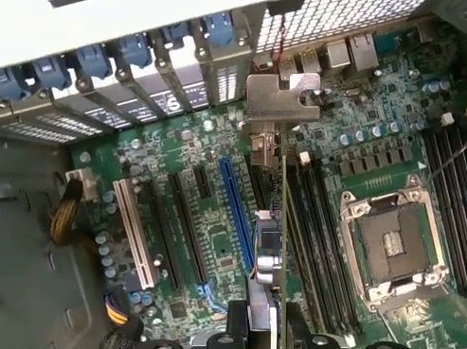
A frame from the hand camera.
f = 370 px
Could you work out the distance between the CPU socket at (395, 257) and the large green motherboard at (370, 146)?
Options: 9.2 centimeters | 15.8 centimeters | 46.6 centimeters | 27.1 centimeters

9.2 centimeters

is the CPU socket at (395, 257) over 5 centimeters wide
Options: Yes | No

Yes

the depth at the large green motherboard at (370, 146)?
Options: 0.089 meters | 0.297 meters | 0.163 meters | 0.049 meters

0.297 meters

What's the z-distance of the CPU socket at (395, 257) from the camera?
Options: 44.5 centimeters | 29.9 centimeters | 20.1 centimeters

29.9 centimeters

